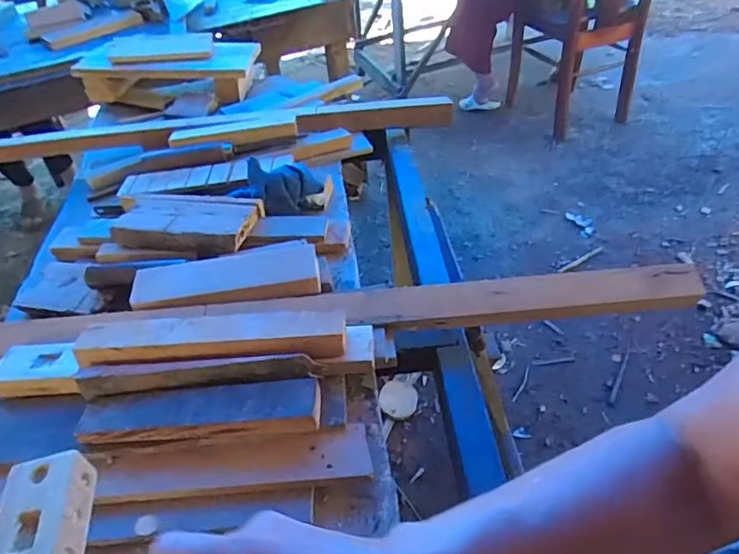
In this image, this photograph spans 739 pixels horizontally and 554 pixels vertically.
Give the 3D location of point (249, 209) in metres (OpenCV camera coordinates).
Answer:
(-0.148, -0.084, 0.665)

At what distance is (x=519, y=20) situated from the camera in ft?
7.12

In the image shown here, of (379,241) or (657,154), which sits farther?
(657,154)

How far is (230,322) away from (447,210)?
56.00 inches

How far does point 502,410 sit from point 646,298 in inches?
30.30

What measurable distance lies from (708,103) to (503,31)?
881mm

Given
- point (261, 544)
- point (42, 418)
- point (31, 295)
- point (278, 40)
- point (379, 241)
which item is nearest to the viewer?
point (261, 544)

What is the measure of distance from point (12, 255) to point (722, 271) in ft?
7.42

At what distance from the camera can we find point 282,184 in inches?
27.56

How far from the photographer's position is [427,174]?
6.736 ft

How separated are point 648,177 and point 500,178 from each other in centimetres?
51.1

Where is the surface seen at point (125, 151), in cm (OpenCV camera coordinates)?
(-39.0, -20.1, 85.9)

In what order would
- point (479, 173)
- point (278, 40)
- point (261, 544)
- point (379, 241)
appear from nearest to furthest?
point (261, 544), point (278, 40), point (379, 241), point (479, 173)

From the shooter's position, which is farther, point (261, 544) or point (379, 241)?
point (379, 241)

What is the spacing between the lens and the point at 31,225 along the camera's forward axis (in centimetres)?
205.9

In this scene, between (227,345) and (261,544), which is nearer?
(261,544)

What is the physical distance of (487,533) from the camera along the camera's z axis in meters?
0.28

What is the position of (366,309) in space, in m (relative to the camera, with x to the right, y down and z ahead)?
(-0.003, 0.033, 0.539)

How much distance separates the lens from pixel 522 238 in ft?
5.59

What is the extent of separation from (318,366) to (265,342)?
0.05m

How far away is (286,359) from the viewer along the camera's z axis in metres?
0.47

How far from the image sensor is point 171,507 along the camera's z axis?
1.406 feet

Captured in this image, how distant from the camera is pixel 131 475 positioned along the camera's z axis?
17.37 inches
